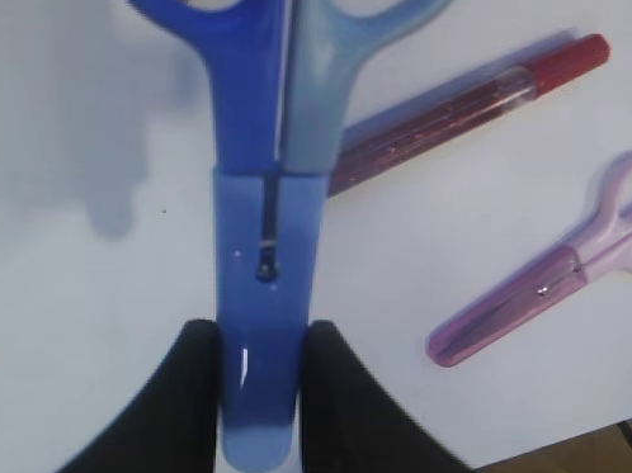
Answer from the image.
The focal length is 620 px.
If you want to line up with the red glitter glue pen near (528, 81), is it a left or a right move?
=> Right.
Give the vertical distance between the gripper's pointing direction and the blue scissors in the hand-mounted camera view.
=> 4.2 cm up.
In the camera's picture, would you move the gripper up or down to point at the red glitter glue pen?
=> Up.
Say the depth of the red glitter glue pen.
=> Roughly 21.7 cm.
